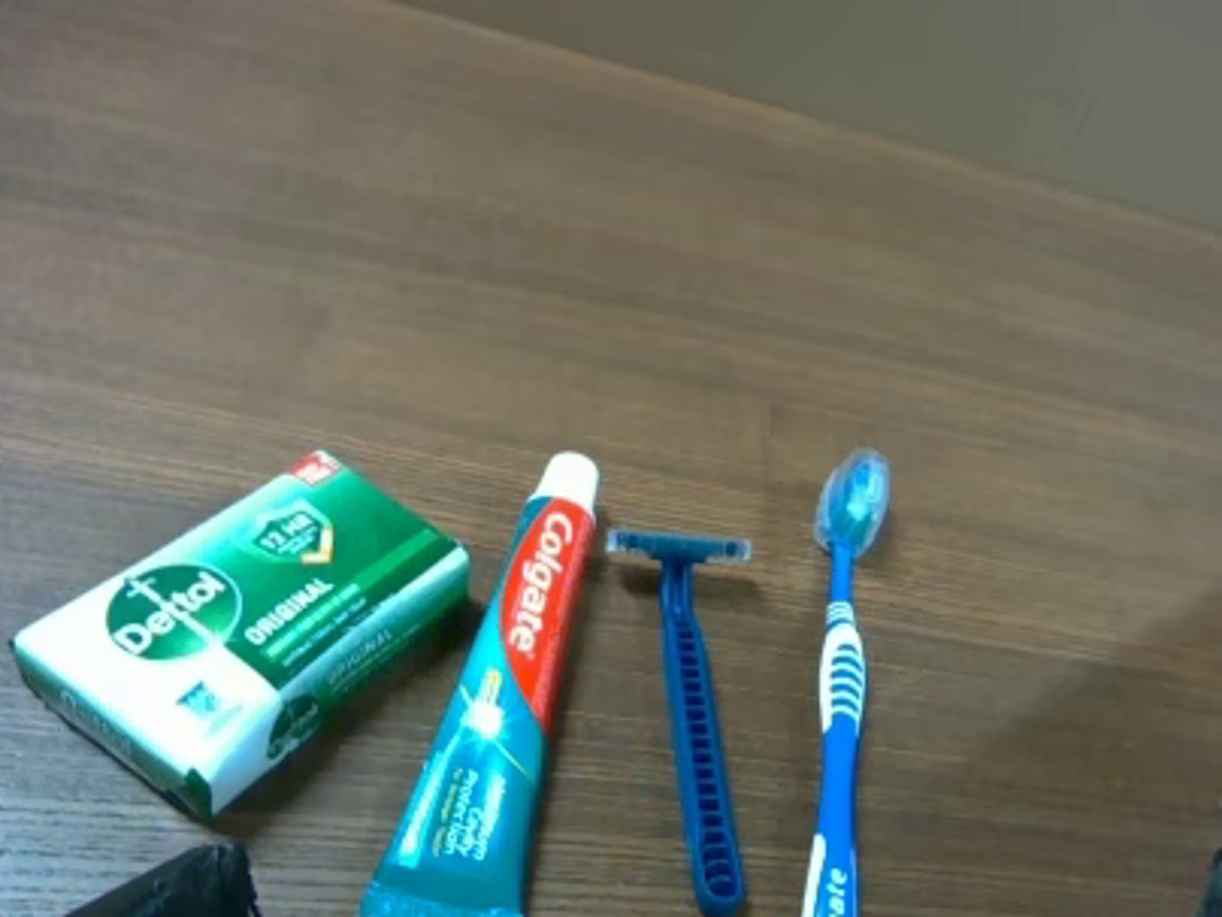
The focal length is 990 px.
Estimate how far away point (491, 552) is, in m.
0.29
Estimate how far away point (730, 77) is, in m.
0.57
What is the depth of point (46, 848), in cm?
20.6
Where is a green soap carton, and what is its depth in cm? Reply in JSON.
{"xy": [195, 664], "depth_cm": 21.3}
